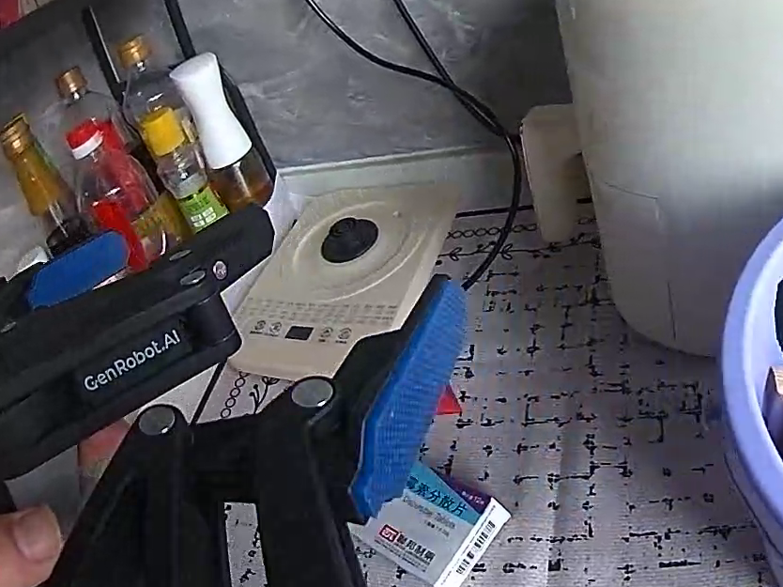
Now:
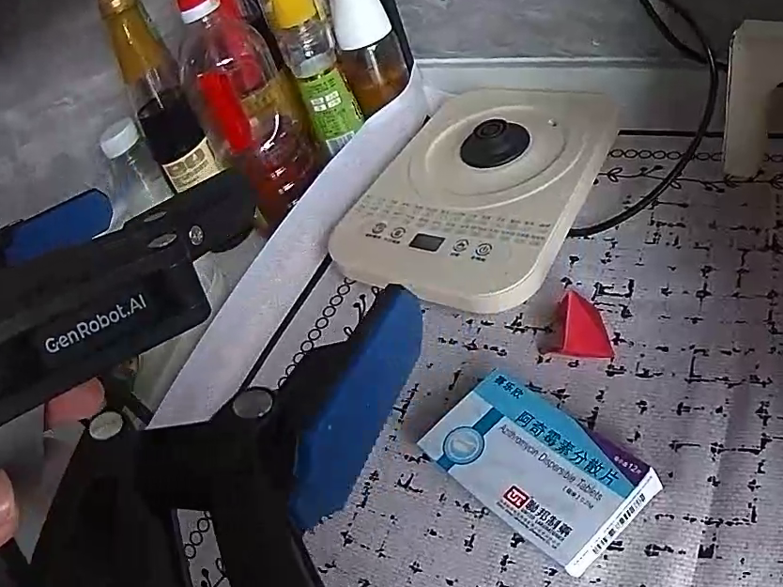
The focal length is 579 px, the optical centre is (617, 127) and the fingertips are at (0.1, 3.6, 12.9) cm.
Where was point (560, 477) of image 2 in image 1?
[420, 513]
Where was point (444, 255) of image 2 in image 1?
[314, 342]
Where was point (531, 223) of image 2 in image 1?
[382, 306]
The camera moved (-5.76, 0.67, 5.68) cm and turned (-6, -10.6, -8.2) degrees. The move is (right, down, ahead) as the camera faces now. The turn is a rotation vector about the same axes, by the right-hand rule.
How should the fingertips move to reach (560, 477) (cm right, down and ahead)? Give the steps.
In image 1: (420, 513)
Lens distortion: too large to triangulate
Depth by eye ≈ 23.1 cm
Right of the camera ≈ -2.7 cm
Down from the camera ≈ 16.2 cm
Offset = (right, down, depth) − fingertips = (-2.7, 16.2, 23.1) − (0.1, 3.6, 12.9) = (-2.8, 12.6, 10.2) cm
Between the fingers? no
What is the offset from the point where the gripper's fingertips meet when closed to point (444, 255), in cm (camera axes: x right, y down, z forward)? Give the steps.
In image 1: (314, 342)
Lens distortion: too large to triangulate
Depth by eye ≈ 35.8 cm
Right of the camera ≈ -11.2 cm
Down from the camera ≈ 8.4 cm
Offset = (right, down, depth) − fingertips = (-11.2, 8.4, 35.8) − (0.1, 3.6, 12.9) = (-11.3, 4.8, 22.9) cm
Between the fingers? no
